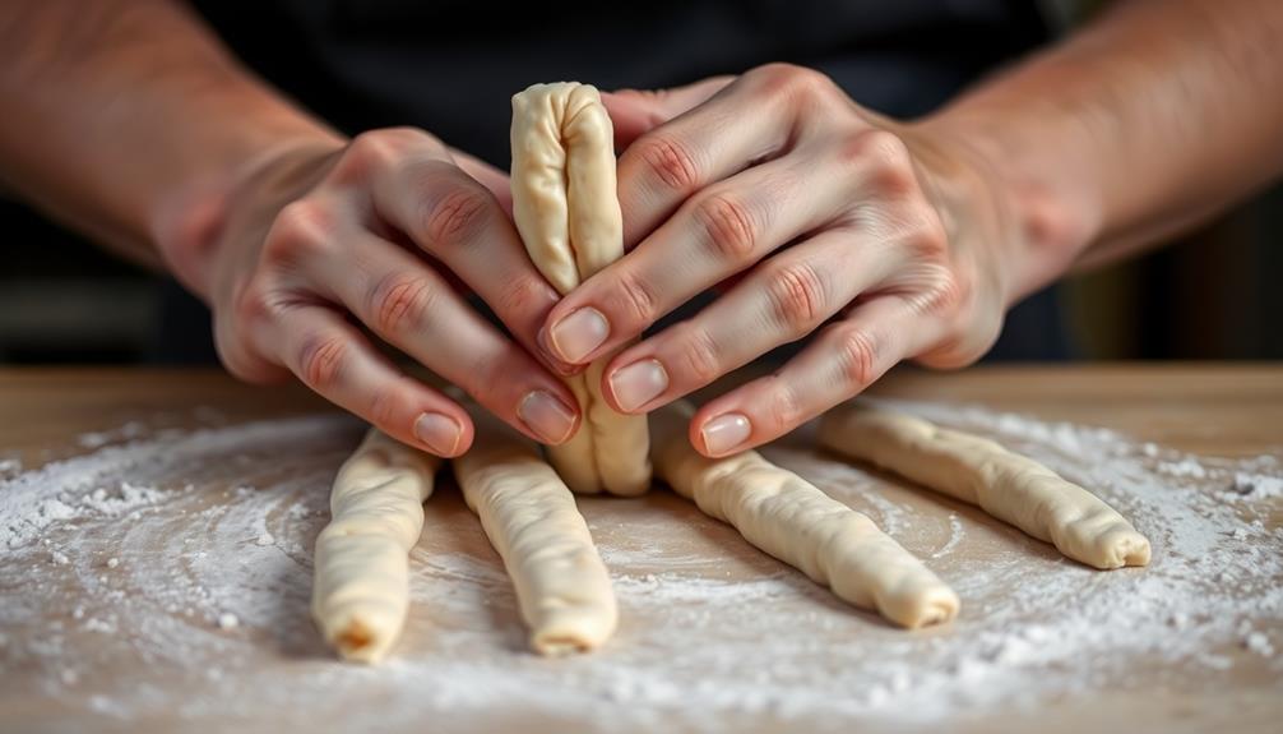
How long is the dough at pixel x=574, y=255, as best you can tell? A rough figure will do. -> ~12 cm
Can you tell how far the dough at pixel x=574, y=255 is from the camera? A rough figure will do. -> ~58 cm
